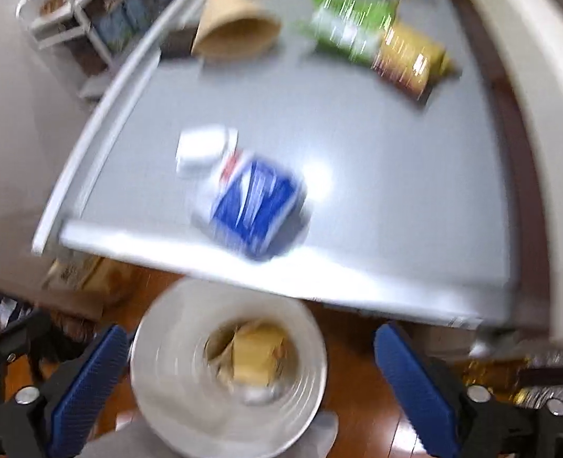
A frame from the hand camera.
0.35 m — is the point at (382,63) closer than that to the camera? Yes.
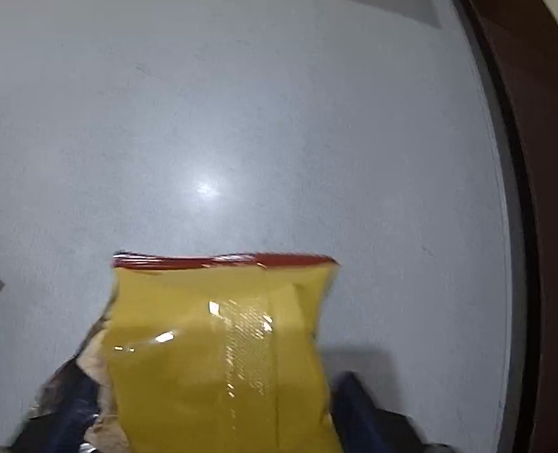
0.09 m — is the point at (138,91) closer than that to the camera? No.
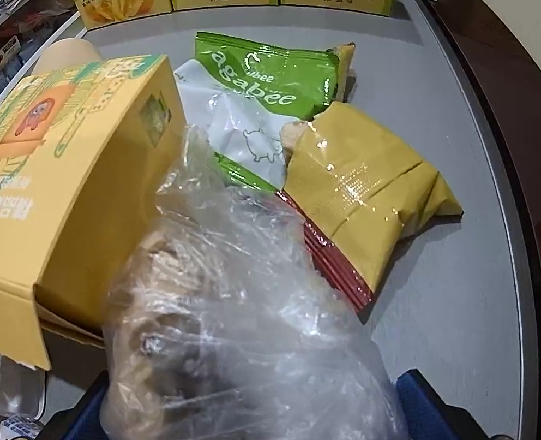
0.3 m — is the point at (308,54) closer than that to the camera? Yes.
